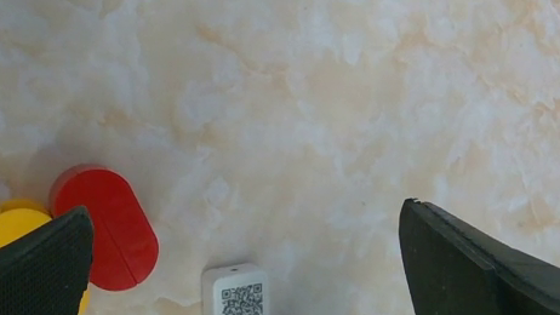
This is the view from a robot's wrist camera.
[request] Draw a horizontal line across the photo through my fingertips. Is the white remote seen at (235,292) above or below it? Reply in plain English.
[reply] In the photo, the white remote seen at (235,292) is below the fingertips.
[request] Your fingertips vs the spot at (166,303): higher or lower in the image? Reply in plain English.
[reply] The fingertips are higher in the image.
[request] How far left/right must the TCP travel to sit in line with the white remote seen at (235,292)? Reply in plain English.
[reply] 1.0 centimeters to the left to line up with the white remote seen at (235,292).
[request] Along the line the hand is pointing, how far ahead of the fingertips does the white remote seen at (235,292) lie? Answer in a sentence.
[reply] That'd be 5.1 centimeters.
